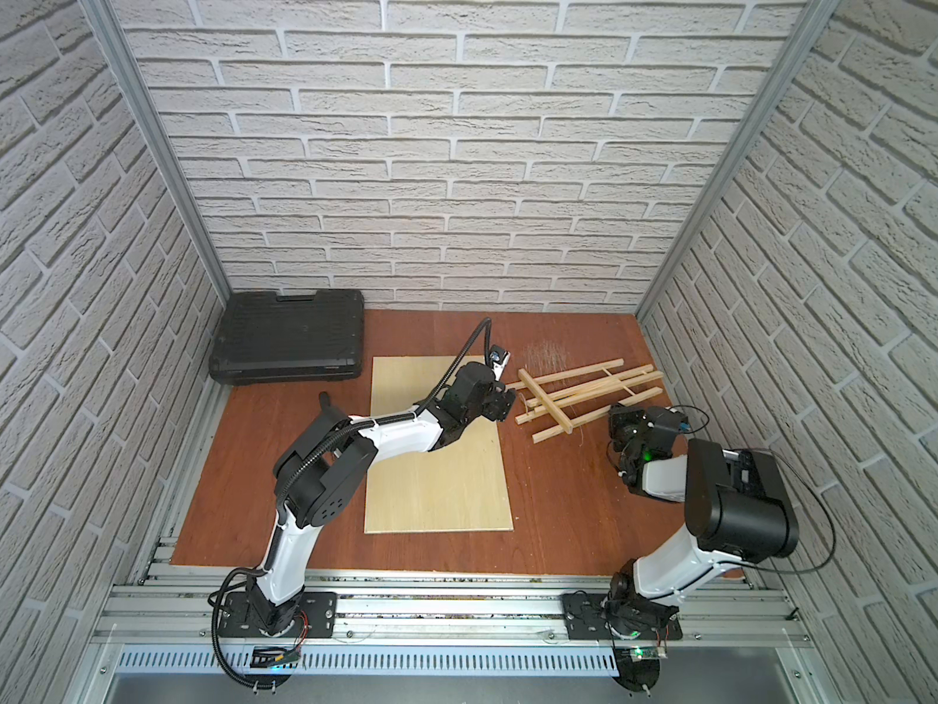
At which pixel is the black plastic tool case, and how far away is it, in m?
(265, 338), 1.073 m
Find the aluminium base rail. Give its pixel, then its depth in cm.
(445, 602), 78.6 cm
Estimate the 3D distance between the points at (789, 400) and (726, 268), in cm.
31.8
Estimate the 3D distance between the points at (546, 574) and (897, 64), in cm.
95.2
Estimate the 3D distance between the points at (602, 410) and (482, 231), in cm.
51.6
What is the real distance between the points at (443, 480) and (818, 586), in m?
0.663
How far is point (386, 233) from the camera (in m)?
1.071
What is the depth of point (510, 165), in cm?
93.5
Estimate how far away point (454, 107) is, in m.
0.839
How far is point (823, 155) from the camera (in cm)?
70.6
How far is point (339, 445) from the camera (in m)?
0.571
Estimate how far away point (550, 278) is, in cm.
118.4
